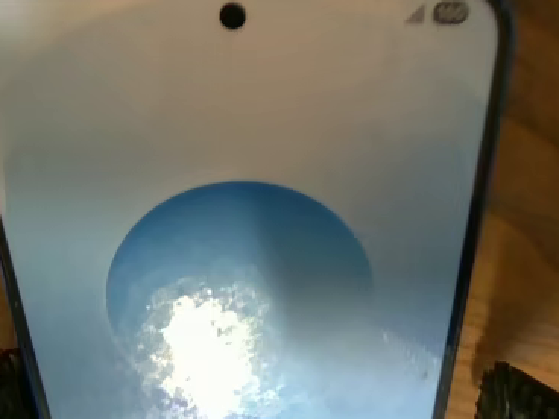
[INFO] estimated 3D distance, the spot at pixel x=307, y=345 to the spot at pixel x=69, y=322: 1.6 inches
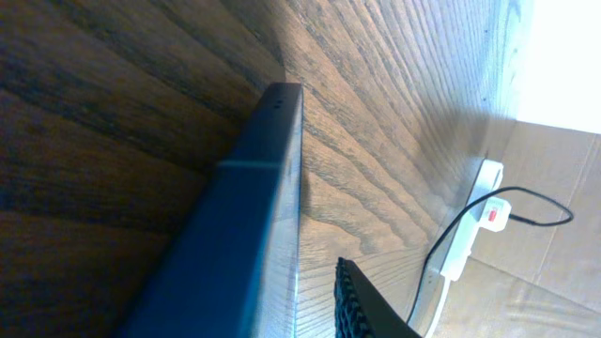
[INFO] estimated 3D distance, the spot at pixel x=24, y=285 to the spot at pixel x=348, y=169: 4.0 inches
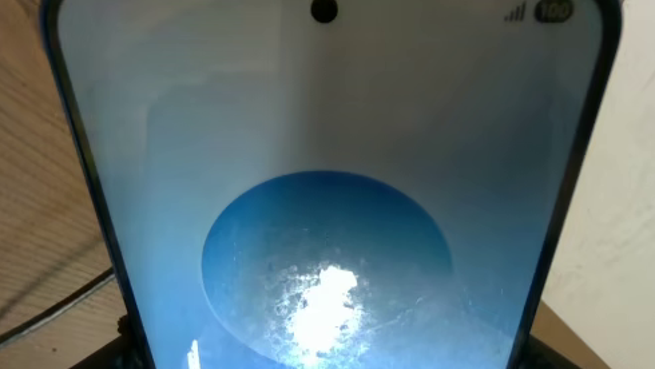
[INFO] estimated 3D distance, the spot at pixel x=348, y=214 to the spot at pixel x=583, y=250: 28.3 inches
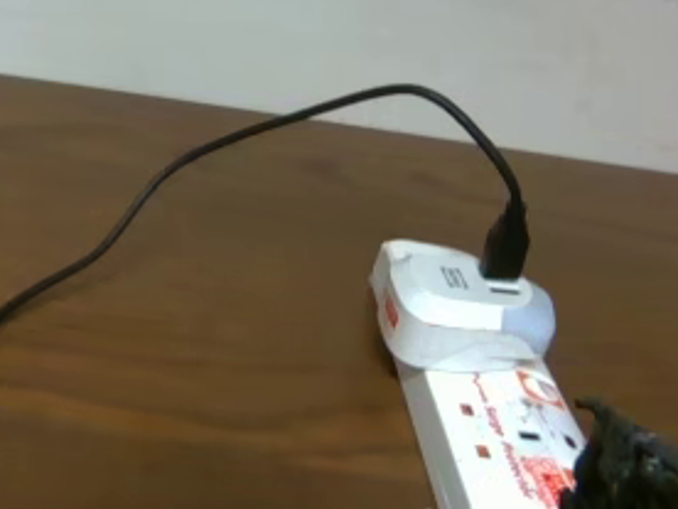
[INFO] estimated 3D distance, the spot at pixel x=141, y=399 to the spot at pixel x=141, y=352: 1.1 inches
